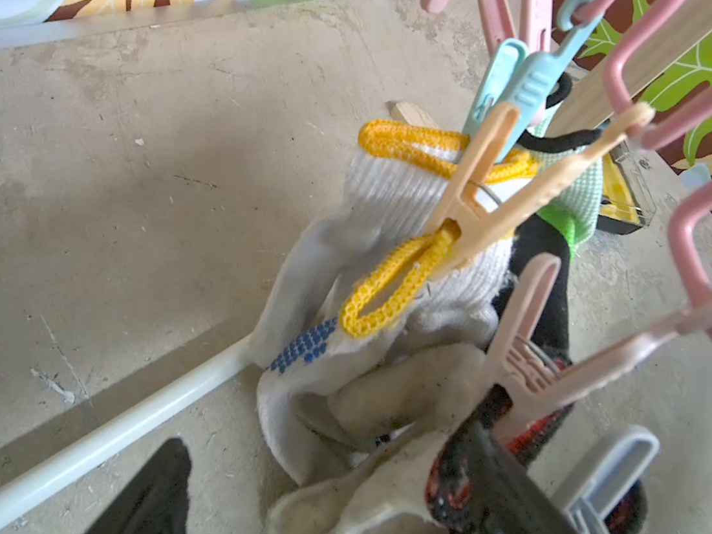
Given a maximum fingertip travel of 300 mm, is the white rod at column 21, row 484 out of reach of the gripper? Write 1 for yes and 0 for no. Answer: 0
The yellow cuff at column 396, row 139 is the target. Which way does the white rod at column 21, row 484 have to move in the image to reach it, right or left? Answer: right
